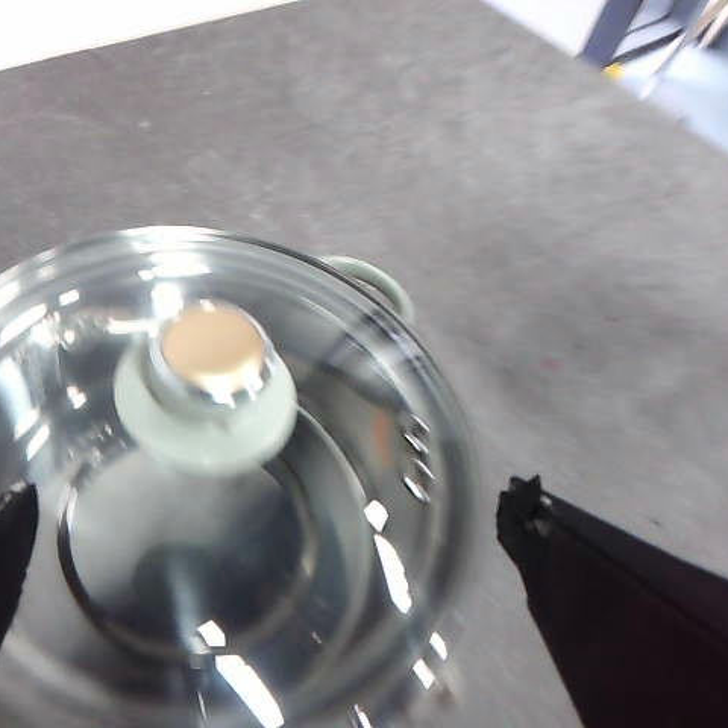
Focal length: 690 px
### If this were one lens of a stereo pair, which would show the smaller disparity between left and right images: the lid or the pot handle?
The pot handle.

### To crop away whatever lies beyond the pot handle, on the side opposite the lid, which edge of the image would you trim, right or left?
Right.

### Suppose the frame were flipped horizontally; would the pot handle then be rightward of the lid?
No.

### If a loop walks image rows from top to bottom, which of the pot handle or the lid does it hit first?
The pot handle.

